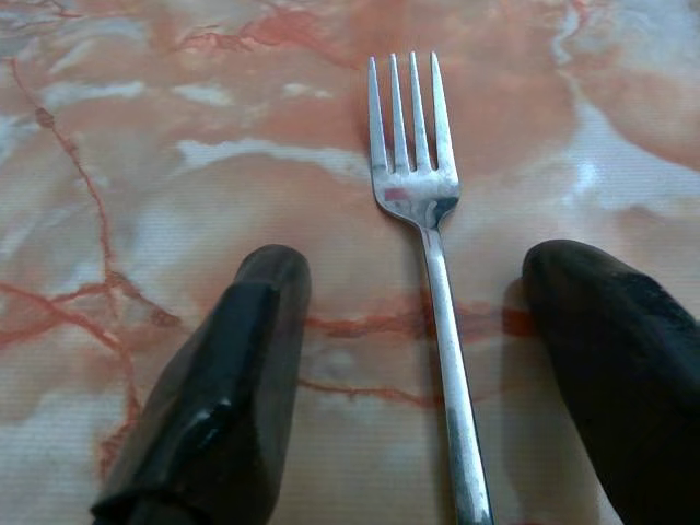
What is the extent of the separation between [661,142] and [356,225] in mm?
92

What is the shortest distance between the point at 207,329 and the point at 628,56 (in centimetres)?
16.2

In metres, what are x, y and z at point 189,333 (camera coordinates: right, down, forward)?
(-0.038, 0.017, 0.104)

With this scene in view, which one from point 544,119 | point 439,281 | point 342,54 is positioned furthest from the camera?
point 342,54

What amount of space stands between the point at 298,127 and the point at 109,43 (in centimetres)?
9.7

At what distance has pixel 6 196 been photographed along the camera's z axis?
13.2 cm

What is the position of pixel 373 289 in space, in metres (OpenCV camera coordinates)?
(0.006, 0.007, 0.108)

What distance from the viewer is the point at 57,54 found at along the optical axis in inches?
6.79

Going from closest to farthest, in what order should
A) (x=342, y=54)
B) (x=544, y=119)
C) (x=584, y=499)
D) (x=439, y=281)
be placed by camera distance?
(x=584, y=499) < (x=439, y=281) < (x=544, y=119) < (x=342, y=54)

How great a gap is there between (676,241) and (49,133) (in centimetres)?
18.9

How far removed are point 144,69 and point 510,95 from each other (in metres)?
0.131

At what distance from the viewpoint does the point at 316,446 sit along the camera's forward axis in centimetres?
9.0

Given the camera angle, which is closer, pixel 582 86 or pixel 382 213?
pixel 382 213

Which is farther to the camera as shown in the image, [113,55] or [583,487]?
[113,55]

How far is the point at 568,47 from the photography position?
0.153 metres

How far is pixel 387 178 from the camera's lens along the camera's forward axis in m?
0.124

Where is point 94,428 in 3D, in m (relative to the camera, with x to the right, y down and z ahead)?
(-0.054, 0.035, 0.093)

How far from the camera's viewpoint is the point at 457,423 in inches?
3.51

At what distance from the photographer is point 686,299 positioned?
0.100m

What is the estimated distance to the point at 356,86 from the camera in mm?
149

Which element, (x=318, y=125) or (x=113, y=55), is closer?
(x=318, y=125)

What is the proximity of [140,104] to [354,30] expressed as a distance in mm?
83

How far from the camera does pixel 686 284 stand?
0.102m
